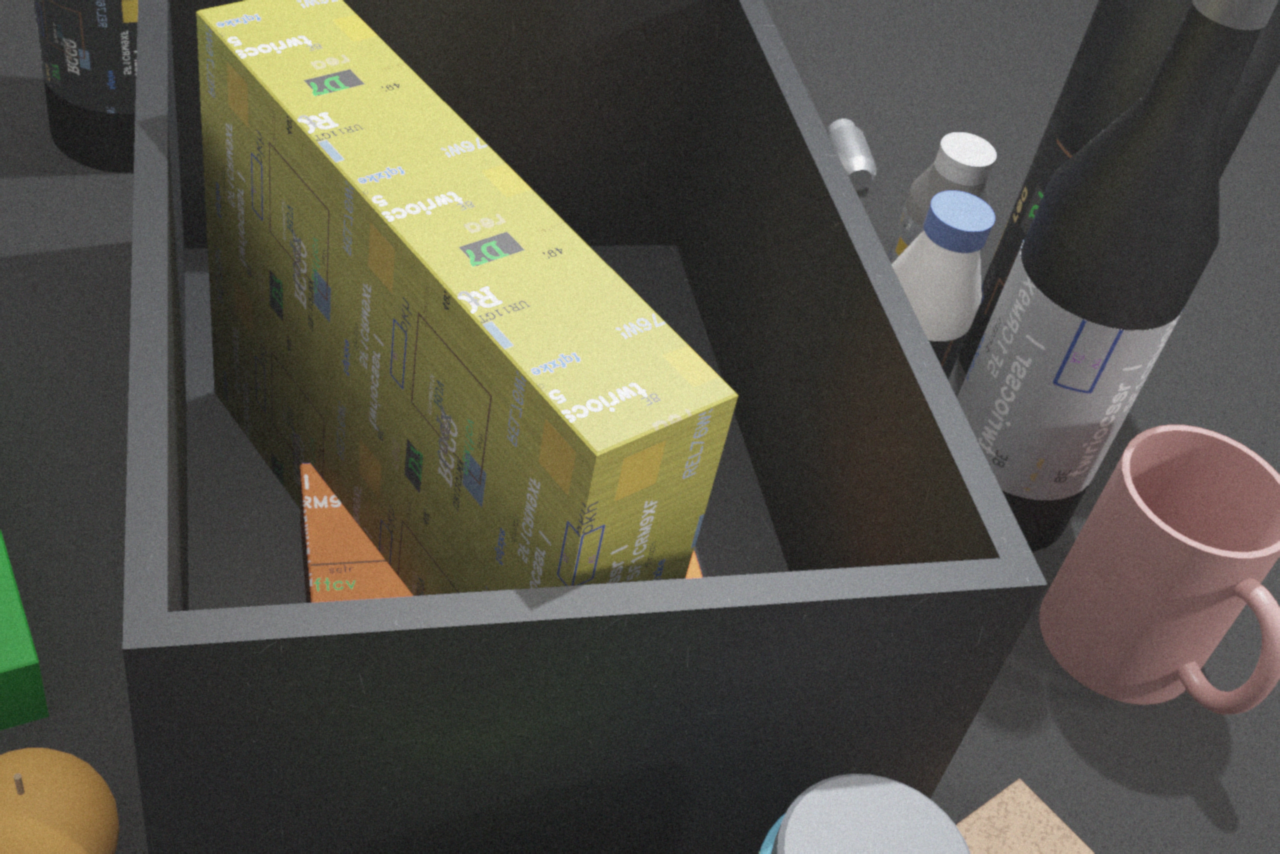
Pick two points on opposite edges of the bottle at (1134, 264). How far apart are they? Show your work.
Physical size ~ 7.4 cm
Edge pixels: (1036, 212), (1190, 294)
Size in pixels = sqrt((1190 - 1036)**2 + (294 - 212)**2) = 174 px
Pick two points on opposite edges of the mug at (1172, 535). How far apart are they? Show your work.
Physical size ~ 12.9 cm
Edge pixels: (1152, 703), (1186, 426)
Size in pixels = sqrt((1186 - 1152)**2 + (703 - 426)**2) = 279 px
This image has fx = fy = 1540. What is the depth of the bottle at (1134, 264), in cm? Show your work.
Depth = focal length * physical size / size in pixels = 1540 * 7.4 / 174 = 65.5 cm
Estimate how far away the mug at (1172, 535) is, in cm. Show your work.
Depth = focal length * physical size / size in pixels = 1540 * 12.9 / 279 = 71.2 cm
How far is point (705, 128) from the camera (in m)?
0.837
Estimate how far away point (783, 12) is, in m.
1.117
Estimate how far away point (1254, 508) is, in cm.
69.6
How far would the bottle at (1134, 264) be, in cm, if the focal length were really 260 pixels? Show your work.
Depth = focal length * physical size / size in pixels = 260 * 7.4 / 174 = 11.1 cm
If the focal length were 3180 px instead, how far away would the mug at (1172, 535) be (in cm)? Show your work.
Depth = focal length * physical size / size in pixels = 3180 * 12.9 / 279 = 147.0 cm
